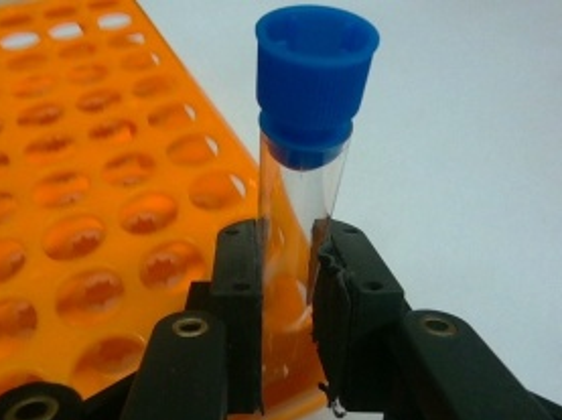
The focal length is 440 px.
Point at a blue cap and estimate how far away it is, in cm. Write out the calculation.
Location: (319, 41)
Edges: (258, 88), (364, 88)
Size in pixels = 364 - 258 = 106 px
Real size ≈ 1.3 cm
Distance from the camera = focal length × real size / size in pixels = 440 × 1.3 / 106 = 5.4 cm
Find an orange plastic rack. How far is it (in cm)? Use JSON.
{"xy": [55, 177], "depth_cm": 14.5}
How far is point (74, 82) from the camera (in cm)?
18.3
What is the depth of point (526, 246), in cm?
18.7
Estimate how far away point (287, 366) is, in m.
0.10
